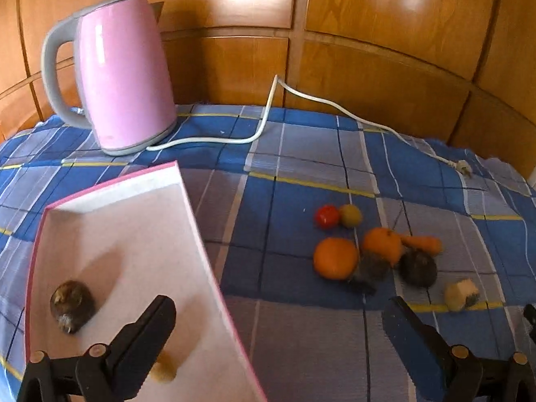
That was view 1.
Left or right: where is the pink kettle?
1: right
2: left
2: left
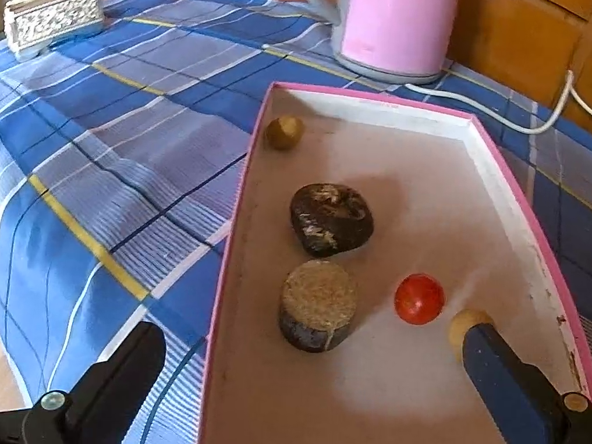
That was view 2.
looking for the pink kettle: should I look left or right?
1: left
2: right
2: right
